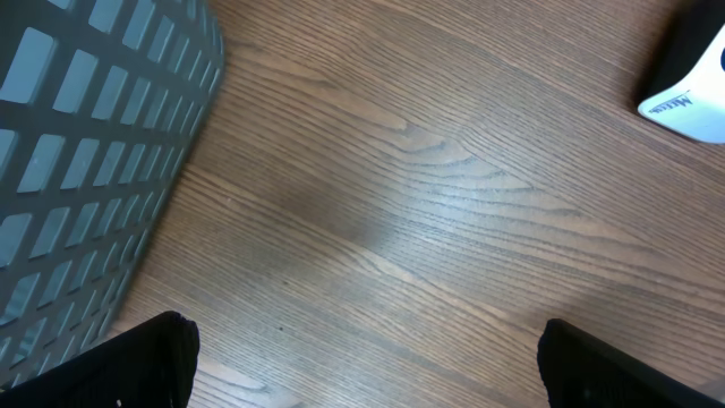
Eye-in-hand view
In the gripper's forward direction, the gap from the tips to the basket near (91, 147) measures 4.0 inches.
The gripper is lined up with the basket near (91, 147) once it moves 5.2 inches left and 0.7 inches up.
